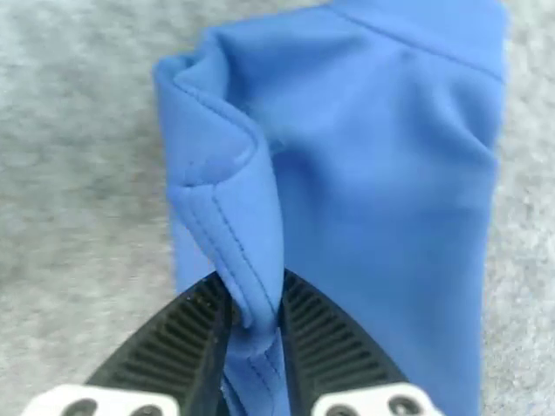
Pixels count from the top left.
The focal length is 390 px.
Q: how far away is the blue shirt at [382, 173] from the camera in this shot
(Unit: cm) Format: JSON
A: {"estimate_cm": 15.0}
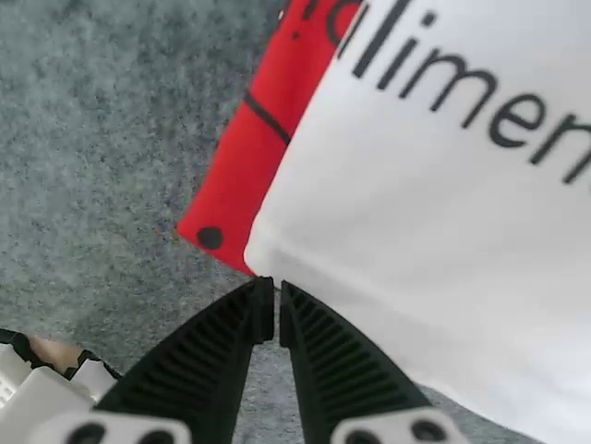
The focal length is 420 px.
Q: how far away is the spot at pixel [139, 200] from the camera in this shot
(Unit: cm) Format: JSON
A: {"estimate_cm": 19.2}
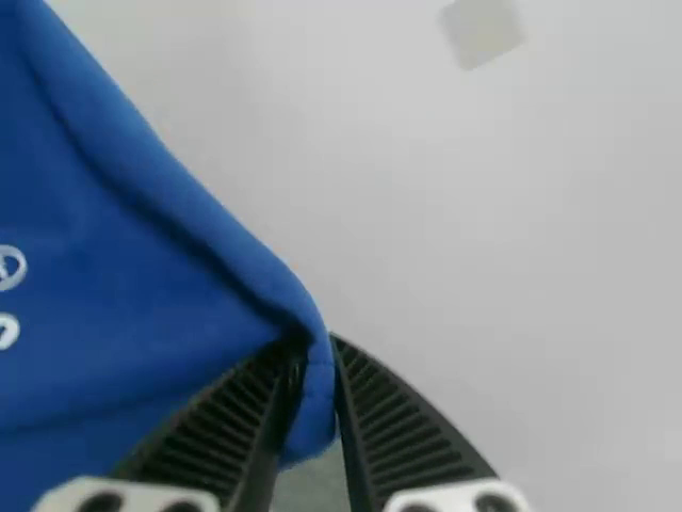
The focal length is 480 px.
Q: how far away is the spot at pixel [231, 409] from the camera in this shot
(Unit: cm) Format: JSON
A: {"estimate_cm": 9.8}
